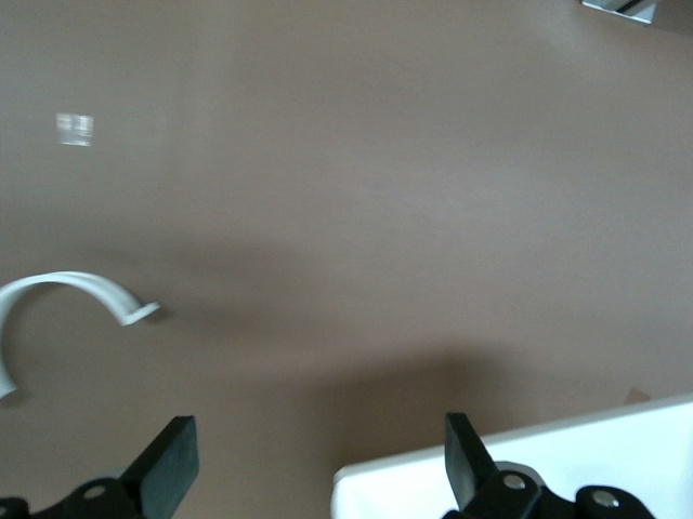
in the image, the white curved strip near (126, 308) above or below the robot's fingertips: above
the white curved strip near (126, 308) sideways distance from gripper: left: 0.217m
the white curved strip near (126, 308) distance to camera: 0.423m
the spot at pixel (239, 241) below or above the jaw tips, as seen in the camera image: above
